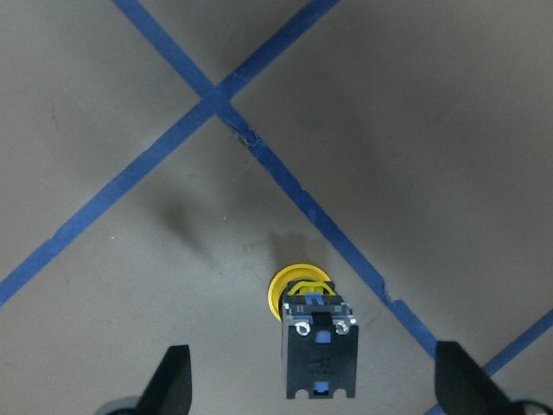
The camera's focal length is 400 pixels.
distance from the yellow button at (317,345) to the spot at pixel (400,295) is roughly 100 mm
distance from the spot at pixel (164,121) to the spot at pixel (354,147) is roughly 106 mm
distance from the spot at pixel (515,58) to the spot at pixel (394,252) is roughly 130 mm
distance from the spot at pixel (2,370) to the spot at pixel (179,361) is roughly 169 mm
